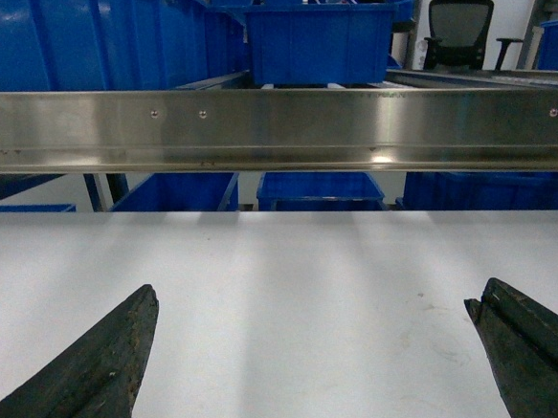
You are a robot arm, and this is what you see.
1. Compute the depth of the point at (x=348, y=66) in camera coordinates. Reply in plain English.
Seen from the camera, the point at (x=348, y=66) lies at a depth of 943 mm.
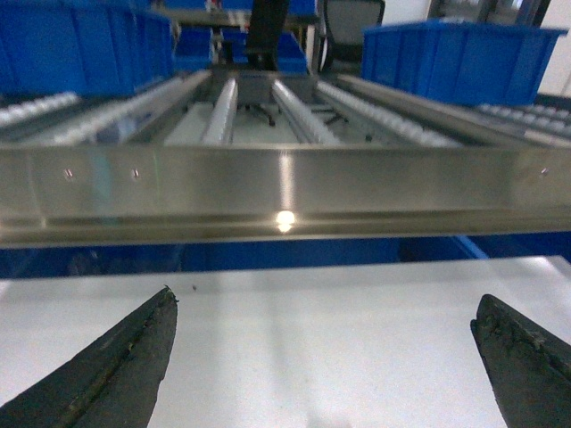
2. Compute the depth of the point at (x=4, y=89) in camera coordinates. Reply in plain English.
Seen from the camera, the point at (x=4, y=89) lies at a depth of 717 mm.
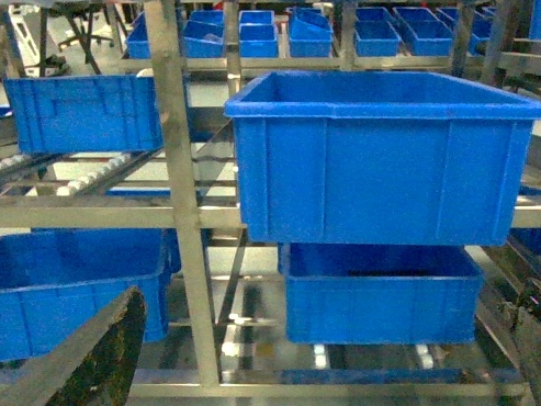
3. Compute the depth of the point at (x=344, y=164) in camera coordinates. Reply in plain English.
Seen from the camera, the point at (x=344, y=164) lies at a depth of 492 mm.
